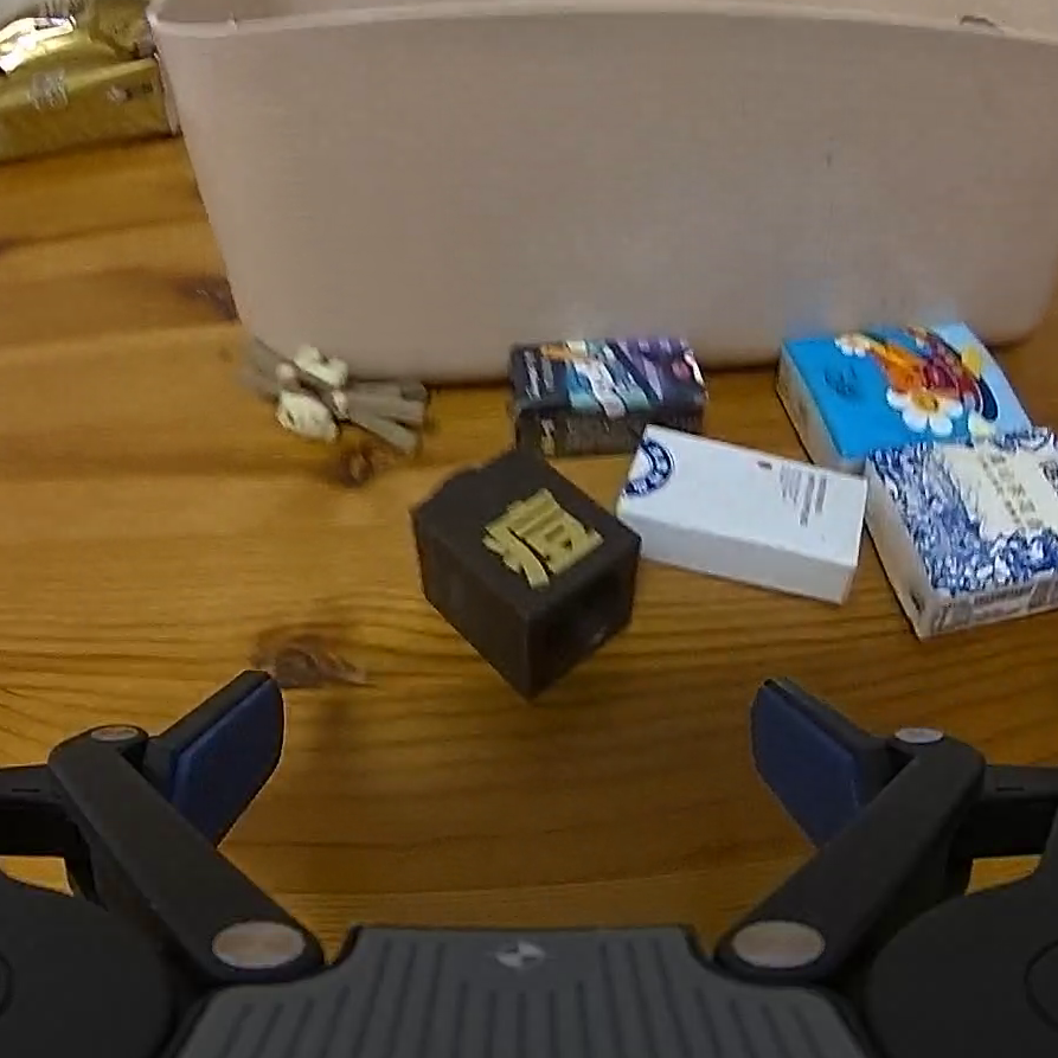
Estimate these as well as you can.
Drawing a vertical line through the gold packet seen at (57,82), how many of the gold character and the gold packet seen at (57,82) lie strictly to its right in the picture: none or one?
One.

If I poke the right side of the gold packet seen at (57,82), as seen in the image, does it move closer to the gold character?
No.

